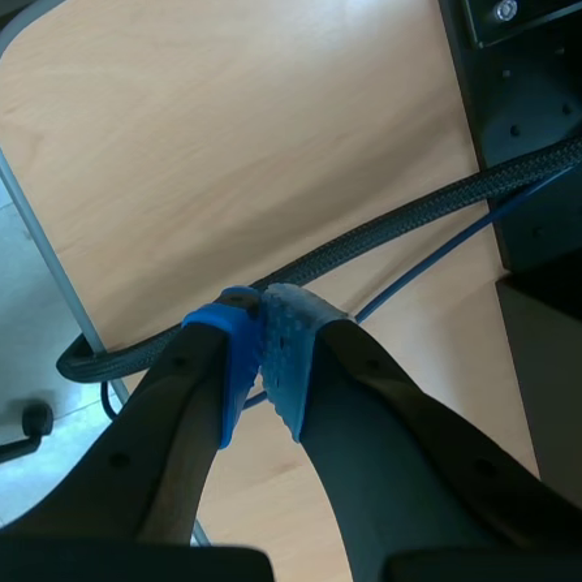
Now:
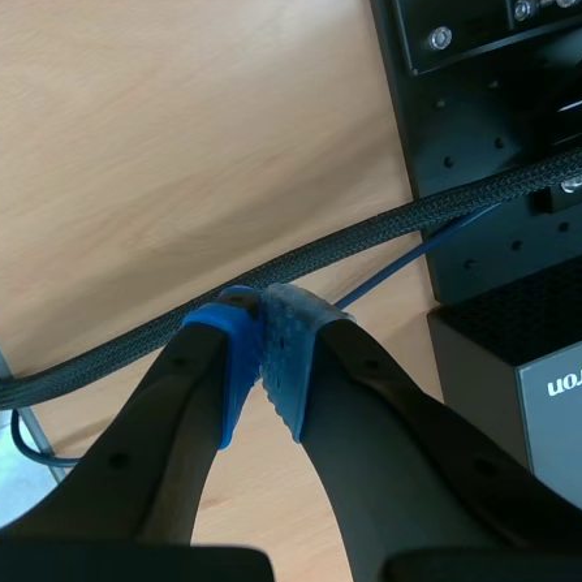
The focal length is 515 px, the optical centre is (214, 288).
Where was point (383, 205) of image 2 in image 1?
[449, 176]
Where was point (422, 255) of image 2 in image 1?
[489, 224]
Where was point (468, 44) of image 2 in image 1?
[534, 14]
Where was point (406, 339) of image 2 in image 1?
[474, 307]
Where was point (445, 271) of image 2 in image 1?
[514, 238]
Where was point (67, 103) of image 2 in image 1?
[150, 97]
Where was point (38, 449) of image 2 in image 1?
hidden
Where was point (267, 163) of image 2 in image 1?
[336, 142]
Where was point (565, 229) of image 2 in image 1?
out of view
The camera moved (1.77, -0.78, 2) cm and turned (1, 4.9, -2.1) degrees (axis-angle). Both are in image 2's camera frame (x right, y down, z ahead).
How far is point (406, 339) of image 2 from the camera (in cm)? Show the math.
Match in image 1: (474, 307)
Lens distortion: small
Corrected for the turn = (474, 307) rotated by (-1, -4.9, 2.1) degrees = (420, 323)
Shift in y = 323 - 339 = -16 px
Pixels from centre = 323 - 288 = 35 px
Depth = (focal length * move down - pixels from centre * move ahead) / shift = (515 * (-0.78) - 35 * 2) / (-16) = (-401.7 - 70) / (-16) = -471.7 / (-16) = 29.5 cm
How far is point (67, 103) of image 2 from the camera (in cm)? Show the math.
Match in image 1: (150, 97)
Lens distortion: small
Corrected for the turn = (150, 97) rotated by (-1, -4.9, 2.1) degrees = (112, 102)
Shift in x = 112 - 67 = 45 px
Pixels from centre = 112 - 214 = -102 px
Depth = (focal length * move right - pixels from centre * move ahead) / shift = (515 * 1.77 - (-102) * 2) / 45 = (911.55 - (-204)) / 45 = 1115.55 / 45 = 24.8 cm
